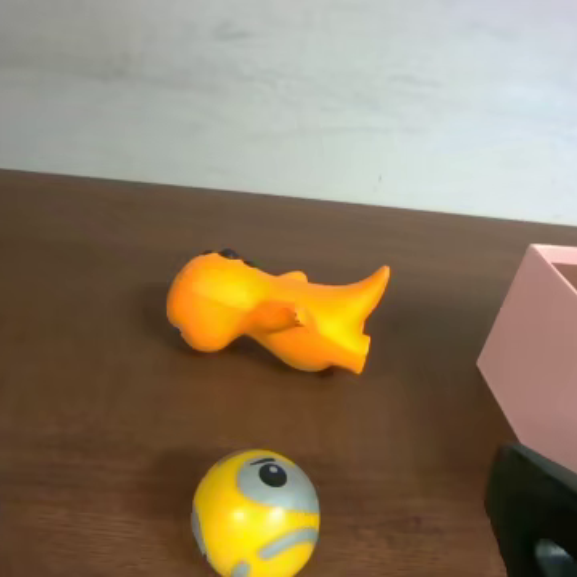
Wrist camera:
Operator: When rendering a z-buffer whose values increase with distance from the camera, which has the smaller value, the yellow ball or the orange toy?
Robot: The yellow ball
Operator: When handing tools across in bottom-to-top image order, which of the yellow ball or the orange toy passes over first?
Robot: The yellow ball
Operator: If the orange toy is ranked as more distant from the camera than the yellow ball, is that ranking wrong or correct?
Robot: Correct
